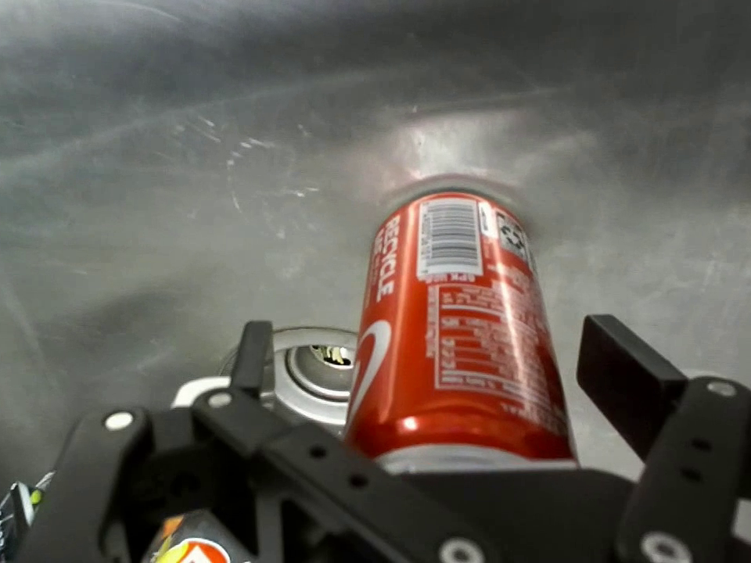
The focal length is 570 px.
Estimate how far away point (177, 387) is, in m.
0.285
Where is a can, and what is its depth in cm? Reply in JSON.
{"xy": [458, 409], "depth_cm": 12.5}
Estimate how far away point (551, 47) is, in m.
0.163
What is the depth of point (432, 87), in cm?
17.5
